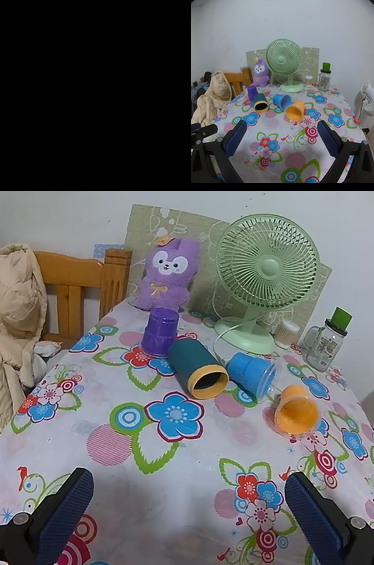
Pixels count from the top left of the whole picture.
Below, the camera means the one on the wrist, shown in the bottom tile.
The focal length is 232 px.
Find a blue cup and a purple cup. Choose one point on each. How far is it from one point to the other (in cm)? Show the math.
Blue cup: pixel (251, 371), depth ≈ 37.4 cm
Purple cup: pixel (159, 332), depth ≈ 39.2 cm
Difference across the image ≈ 17.0 cm
Depth difference = 39.2 − 37.4 = 1.8 cm
Straight-line distance = √(difference across the image² + depth difference²) = √(17.0² + 1.8²) = 17.1 cm
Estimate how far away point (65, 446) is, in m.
0.248
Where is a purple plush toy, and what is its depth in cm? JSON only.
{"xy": [168, 273], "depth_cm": 50.6}
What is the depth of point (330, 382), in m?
0.556
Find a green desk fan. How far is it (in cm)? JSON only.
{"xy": [264, 273], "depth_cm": 37.9}
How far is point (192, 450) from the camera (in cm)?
29.3
